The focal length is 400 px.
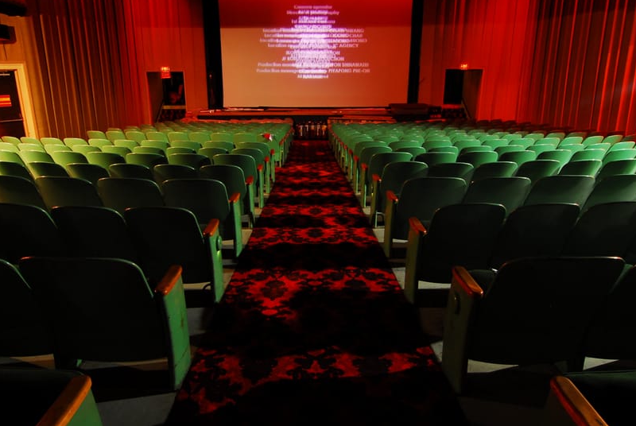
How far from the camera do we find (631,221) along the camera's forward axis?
2364 millimetres

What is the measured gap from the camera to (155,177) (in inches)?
144

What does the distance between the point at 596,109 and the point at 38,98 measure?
1389 cm

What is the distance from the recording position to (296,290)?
293 cm

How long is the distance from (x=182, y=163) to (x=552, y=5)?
11.7 m

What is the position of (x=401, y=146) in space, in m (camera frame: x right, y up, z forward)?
(1.03, 0.83, 4.96)

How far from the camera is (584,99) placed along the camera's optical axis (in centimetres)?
990

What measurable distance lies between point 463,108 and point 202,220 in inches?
578

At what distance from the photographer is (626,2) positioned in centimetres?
854

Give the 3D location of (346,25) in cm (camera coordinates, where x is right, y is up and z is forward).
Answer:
(87, 586, 1227)

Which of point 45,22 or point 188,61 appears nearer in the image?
point 45,22

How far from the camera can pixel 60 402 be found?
108cm

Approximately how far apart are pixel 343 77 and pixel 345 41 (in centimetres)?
109

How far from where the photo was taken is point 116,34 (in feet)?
40.2

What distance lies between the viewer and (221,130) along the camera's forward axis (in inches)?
309

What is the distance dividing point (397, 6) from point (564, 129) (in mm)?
6831

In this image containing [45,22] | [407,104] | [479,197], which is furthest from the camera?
[407,104]

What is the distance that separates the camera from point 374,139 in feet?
20.0

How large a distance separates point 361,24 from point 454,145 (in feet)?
27.9

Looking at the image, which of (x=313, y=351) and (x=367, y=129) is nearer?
(x=313, y=351)

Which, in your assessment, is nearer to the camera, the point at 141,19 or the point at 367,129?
the point at 367,129

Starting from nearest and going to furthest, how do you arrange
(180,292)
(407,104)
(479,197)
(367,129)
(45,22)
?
(180,292), (479,197), (367,129), (45,22), (407,104)

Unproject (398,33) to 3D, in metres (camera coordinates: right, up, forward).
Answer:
(2.58, 5.77, 12.68)
